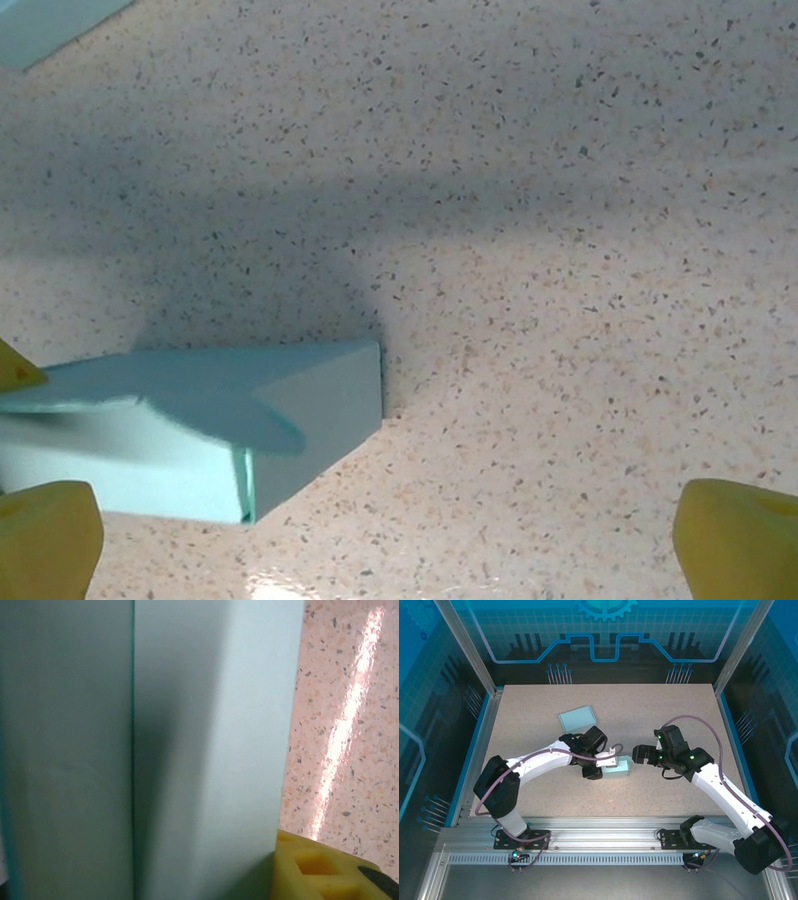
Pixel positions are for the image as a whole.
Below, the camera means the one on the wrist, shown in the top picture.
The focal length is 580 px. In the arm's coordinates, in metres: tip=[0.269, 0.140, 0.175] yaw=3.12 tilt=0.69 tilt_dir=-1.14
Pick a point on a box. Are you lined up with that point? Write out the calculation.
Box: pixel (317, 407)
Spot straight below the gripper: (517, 430)
Error right in the picture ≈ -0.061 m
Error up in the picture ≈ 0.012 m
Picture right, in the arm's axes = (cos(yaw), sin(yaw)) = (cos(3.12), sin(3.12)) = (-1.000, 0.022)
Picture up, in the arm's axes = (-sin(yaw), cos(yaw)) = (-0.022, -1.000)
Move = error right * picture right + error up * picture up = -0.061 * (-1.000, 0.022) + 0.012 * (-0.022, -1.000) = (0.061, -0.013) m
Goal = tip + move = (0.269, 0.140) + (0.061, -0.013) = (0.330, 0.127) m
Distance to move = sqrt(0.061^2 + (-0.013)^2) = 0.062 m
Lined up (within 0.02 m)? 0.062 >= 0.02, so no
